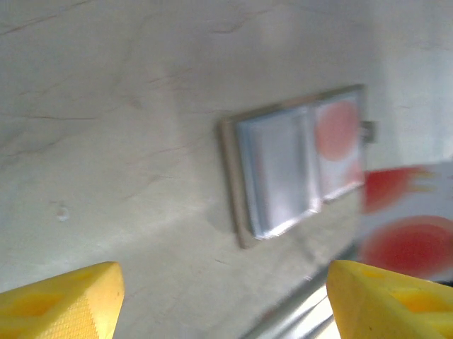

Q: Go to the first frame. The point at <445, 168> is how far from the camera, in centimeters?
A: 12.1 cm
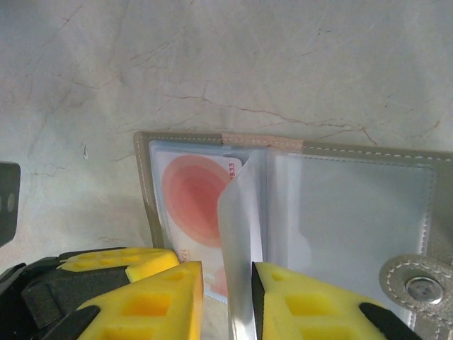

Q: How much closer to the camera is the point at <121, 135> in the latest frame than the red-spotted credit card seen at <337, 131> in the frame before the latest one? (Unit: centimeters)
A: 5.8 cm
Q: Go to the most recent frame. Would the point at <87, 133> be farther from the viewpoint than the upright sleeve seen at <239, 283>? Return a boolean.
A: true
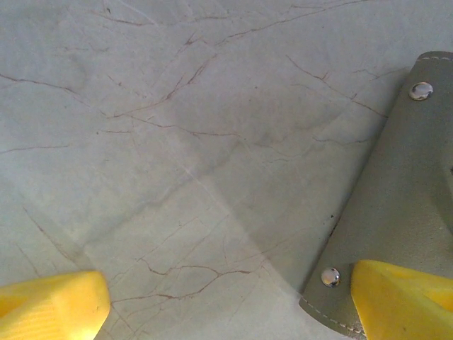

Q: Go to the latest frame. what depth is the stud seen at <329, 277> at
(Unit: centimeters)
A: 9.7 cm
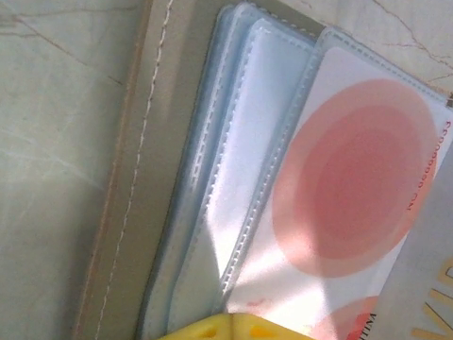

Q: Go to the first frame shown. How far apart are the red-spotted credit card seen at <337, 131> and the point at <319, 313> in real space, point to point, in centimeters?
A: 19.6 cm
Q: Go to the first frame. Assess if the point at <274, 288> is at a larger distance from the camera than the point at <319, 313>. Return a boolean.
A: false
